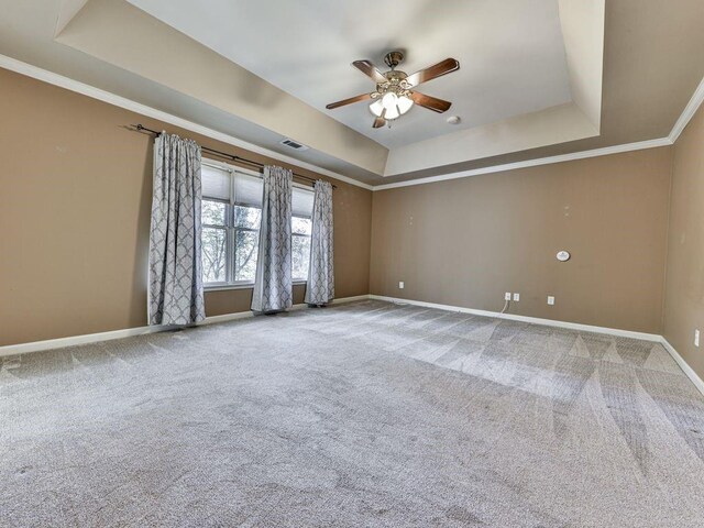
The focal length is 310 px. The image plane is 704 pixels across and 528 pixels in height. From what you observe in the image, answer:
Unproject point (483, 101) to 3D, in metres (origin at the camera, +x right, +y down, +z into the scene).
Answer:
(1.69, -2.08, 3.95)

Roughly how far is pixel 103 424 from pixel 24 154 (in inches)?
107

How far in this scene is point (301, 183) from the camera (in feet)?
17.7

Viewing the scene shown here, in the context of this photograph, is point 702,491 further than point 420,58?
No

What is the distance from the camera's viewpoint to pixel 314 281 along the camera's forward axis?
5.52 metres

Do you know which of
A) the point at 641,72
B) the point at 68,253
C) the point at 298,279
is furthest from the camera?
the point at 298,279

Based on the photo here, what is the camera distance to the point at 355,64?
2.63m

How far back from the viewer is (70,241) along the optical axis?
309cm

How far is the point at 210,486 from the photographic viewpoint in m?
1.31

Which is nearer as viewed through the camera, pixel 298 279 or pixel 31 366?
pixel 31 366

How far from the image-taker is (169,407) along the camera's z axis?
6.46 ft

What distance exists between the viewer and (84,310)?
3.19 meters

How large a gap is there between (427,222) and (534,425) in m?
4.57

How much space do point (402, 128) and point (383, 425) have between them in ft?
14.2

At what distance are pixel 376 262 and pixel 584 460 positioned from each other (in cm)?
546

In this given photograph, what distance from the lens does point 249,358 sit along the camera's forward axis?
2.93m

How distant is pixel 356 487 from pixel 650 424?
76.4 inches

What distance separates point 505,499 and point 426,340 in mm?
2430

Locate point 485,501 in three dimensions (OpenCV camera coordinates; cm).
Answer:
(55, 98, 128)

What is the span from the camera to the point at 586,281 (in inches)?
173

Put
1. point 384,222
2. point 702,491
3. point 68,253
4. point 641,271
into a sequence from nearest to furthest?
point 702,491 < point 68,253 < point 641,271 < point 384,222

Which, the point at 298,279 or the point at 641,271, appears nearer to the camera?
the point at 641,271

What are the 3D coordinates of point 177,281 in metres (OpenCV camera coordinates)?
(-2.09, 0.20, 3.70)
